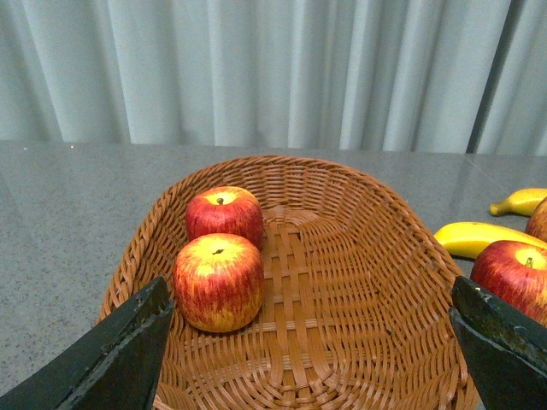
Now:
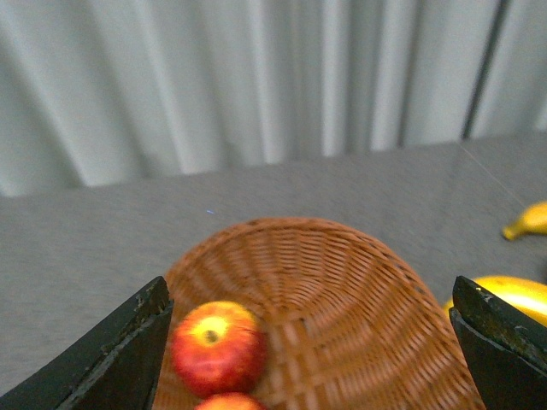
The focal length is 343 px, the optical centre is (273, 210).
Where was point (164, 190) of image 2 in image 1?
[196, 154]
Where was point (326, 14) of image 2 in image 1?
[355, 23]
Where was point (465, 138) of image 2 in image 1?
[469, 152]
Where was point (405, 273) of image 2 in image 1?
[391, 195]
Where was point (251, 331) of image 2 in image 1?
[254, 203]
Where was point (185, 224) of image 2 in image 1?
hidden
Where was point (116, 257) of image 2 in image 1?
[147, 186]
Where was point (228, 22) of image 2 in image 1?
[275, 21]
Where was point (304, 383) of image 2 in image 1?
[291, 270]
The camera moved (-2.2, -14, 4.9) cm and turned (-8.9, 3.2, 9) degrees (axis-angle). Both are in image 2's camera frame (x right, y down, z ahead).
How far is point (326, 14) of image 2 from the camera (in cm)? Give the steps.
In image 1: (355, 23)
Lens distortion: small
Corrected for the turn = (355, 23) rotated by (8.9, -3.2, -9) degrees = (305, -61)
Disparity in y = -61 - 14 = -75 px
Pixels from centre = -61 - 210 = -271 px
Depth = (focal length * move down - pixels from centre * move ahead) / disparity = (343 * (-14) - (-271) * 4.9) / (-75) = (-4802 - (-1327.9)) / (-75) = -3474.1 / (-75) = 46.3 cm
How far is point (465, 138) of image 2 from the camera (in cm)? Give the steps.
In image 1: (469, 152)
Lens distortion: small
Corrected for the turn = (469, 152) rotated by (8.9, -3.2, -9) degrees = (437, 69)
Disparity in y = 69 - 138 = -69 px
Pixels from centre = 69 - 210 = -141 px
Depth = (focal length * move down - pixels from centre * move ahead) / disparity = (343 * (-14) - (-141) * 4.9) / (-69) = (-4802 - (-690.9)) / (-69) = -4111.1 / (-69) = 59.6 cm
